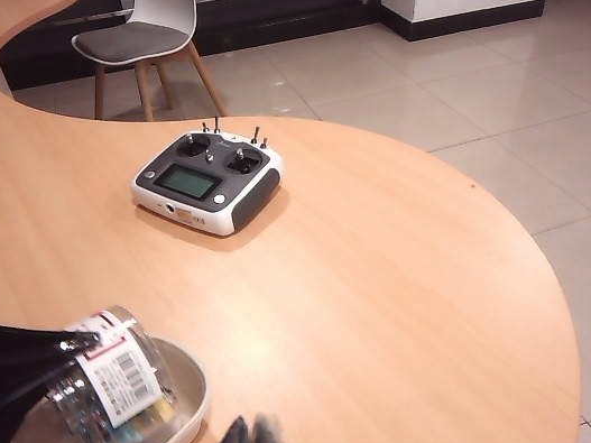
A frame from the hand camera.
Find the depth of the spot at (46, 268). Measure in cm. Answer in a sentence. From where the picture was taken, the spot at (46, 268) is about 61.0 centimetres away.
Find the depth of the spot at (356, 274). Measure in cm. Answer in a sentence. From where the picture was taken, the spot at (356, 274) is about 57.8 centimetres away.
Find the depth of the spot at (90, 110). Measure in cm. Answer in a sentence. From where the picture was taken, the spot at (90, 110) is about 265.1 centimetres away.
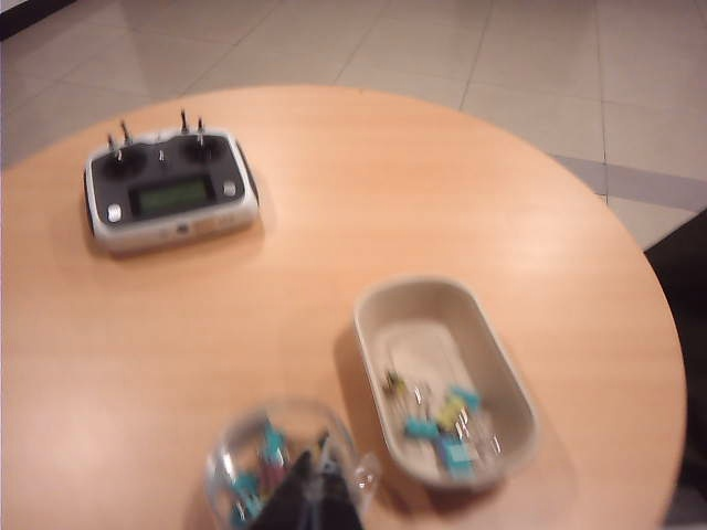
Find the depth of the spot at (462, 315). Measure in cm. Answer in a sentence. From where the picture was taken, the spot at (462, 315) is about 45.6 centimetres away.
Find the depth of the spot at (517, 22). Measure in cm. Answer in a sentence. From where the picture was taken, the spot at (517, 22) is about 290.2 centimetres away.
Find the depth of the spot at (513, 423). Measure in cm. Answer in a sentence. From where the picture was taken, the spot at (513, 423) is about 38.8 centimetres away.
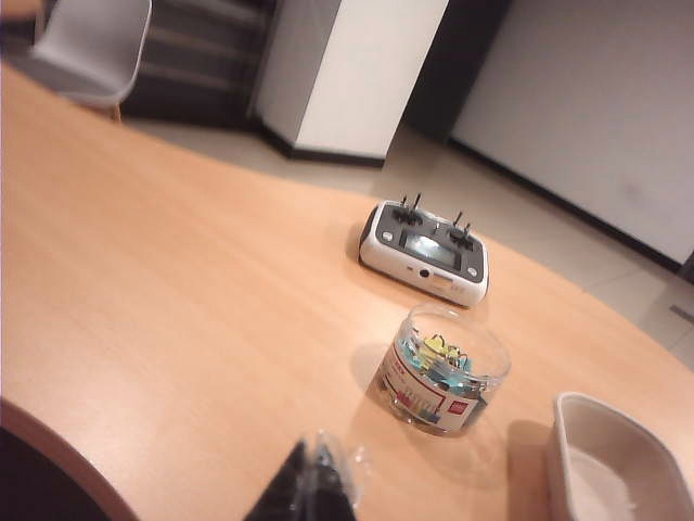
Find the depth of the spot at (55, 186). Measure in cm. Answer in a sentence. From where the picture was taken, the spot at (55, 186) is about 53.2 centimetres away.
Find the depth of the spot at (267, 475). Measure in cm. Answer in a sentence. From where the picture was taken, the spot at (267, 475) is about 32.5 centimetres away.
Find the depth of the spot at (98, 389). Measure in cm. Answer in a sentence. From where the picture was taken, the spot at (98, 389) is about 33.3 centimetres away.
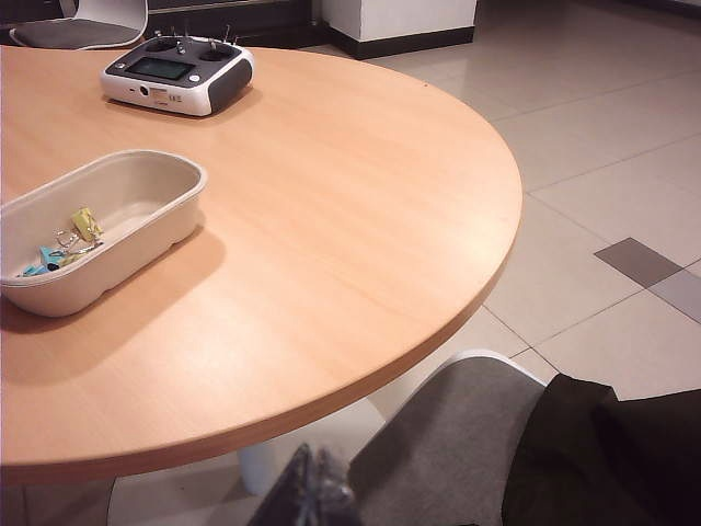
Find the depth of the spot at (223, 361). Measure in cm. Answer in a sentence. From where the picture was taken, the spot at (223, 361) is about 33.9 centimetres away.
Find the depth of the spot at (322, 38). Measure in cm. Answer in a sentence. From where the picture was taken, the spot at (322, 38) is about 362.3 centimetres away.
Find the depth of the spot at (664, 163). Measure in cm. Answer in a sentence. From where the picture was taken, the spot at (664, 163) is about 231.0 centimetres away.
